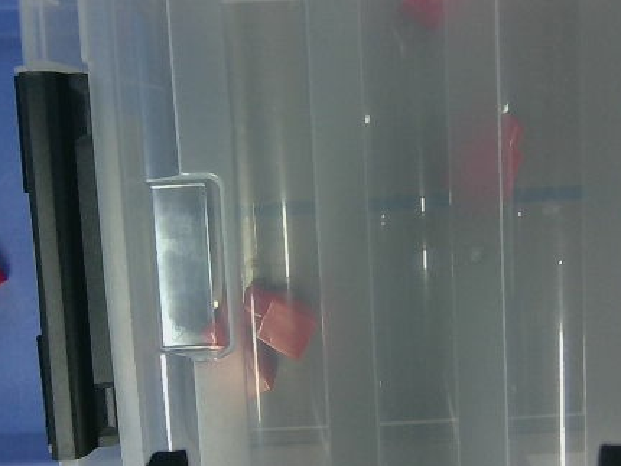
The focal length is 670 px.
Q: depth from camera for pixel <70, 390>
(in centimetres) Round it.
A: About 32 cm
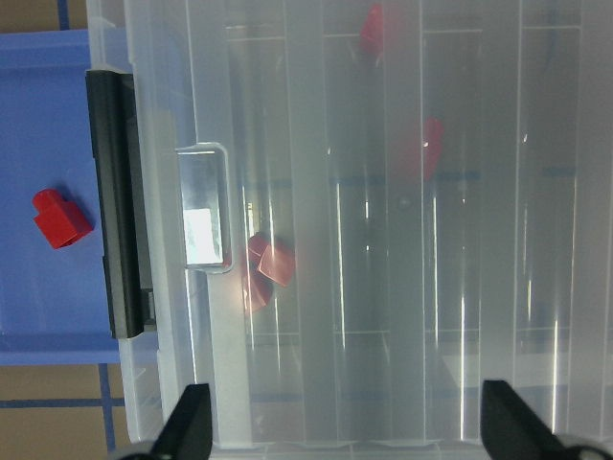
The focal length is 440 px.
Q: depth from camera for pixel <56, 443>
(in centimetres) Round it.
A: About 51 cm
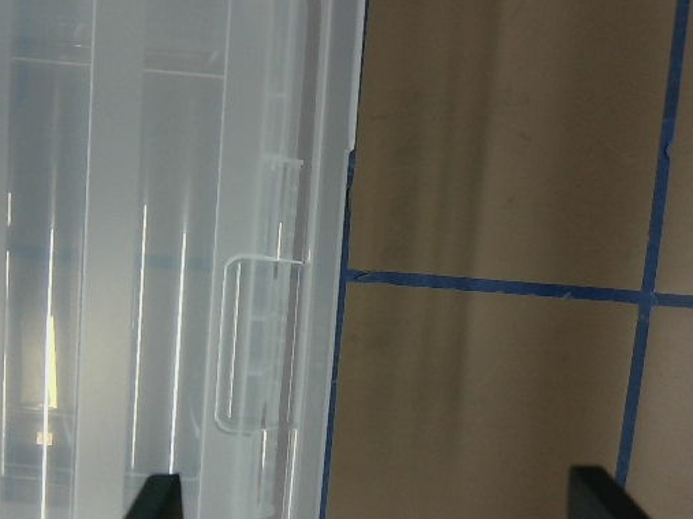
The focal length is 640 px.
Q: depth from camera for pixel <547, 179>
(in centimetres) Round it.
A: About 48 cm
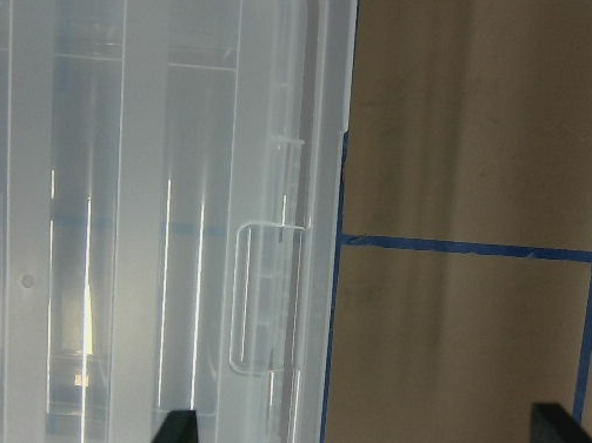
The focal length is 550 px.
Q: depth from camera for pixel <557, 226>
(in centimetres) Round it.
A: About 48 cm
